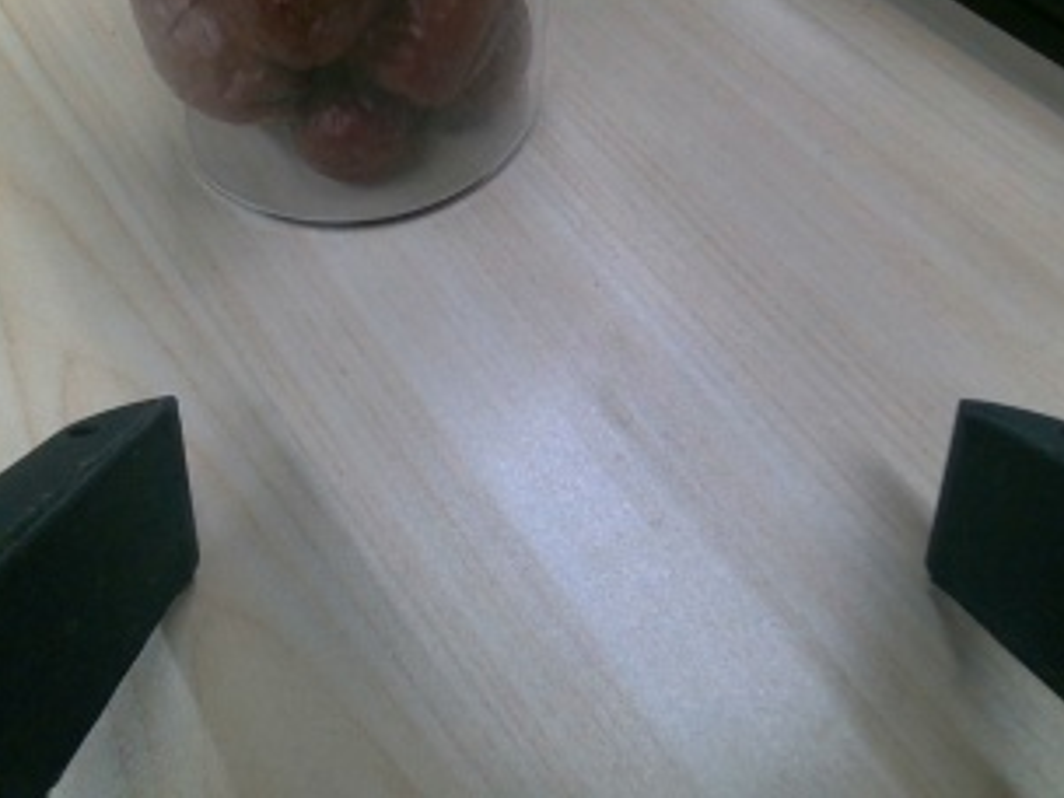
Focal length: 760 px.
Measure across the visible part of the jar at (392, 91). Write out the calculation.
True span ≈ 5.5 cm
Edges: (176, 91), (537, 91)
Span in the image = 537 - 176 = 361 px
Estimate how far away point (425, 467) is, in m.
0.10
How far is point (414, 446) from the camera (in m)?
0.10
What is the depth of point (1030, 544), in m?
0.07
